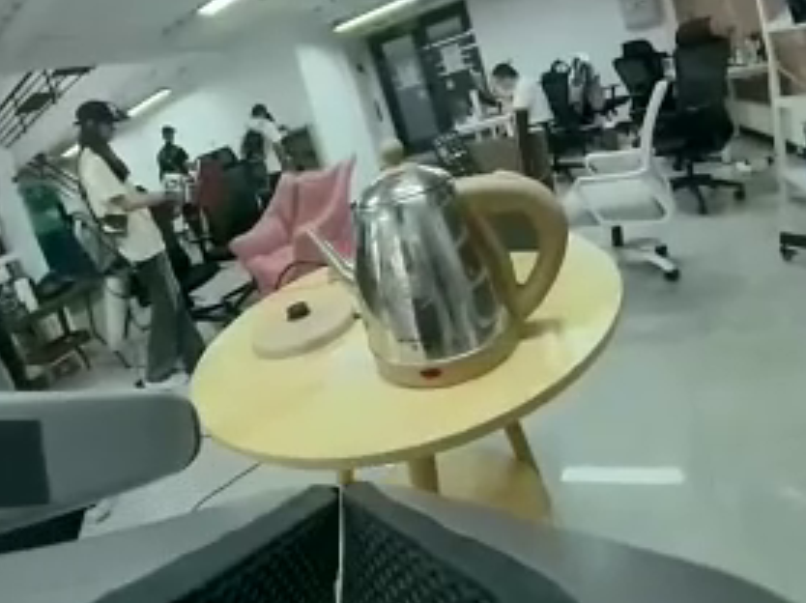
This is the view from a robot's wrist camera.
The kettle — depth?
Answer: Somewhere near 15.0 inches.
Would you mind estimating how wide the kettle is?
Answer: Roughly 8.0 inches.
